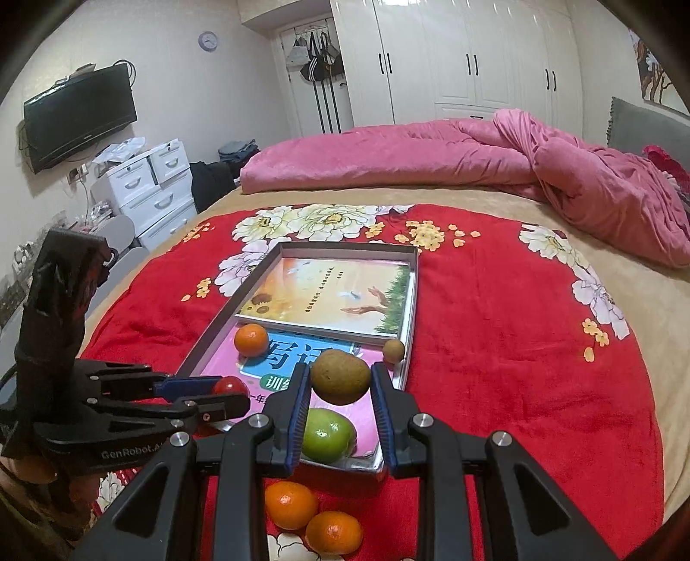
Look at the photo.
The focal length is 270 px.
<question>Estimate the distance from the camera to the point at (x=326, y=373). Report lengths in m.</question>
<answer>About 0.110 meters</answer>
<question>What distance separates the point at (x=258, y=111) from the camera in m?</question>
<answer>About 2.271 meters</answer>
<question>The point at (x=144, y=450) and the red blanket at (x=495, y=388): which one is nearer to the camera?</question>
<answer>The point at (x=144, y=450)</answer>
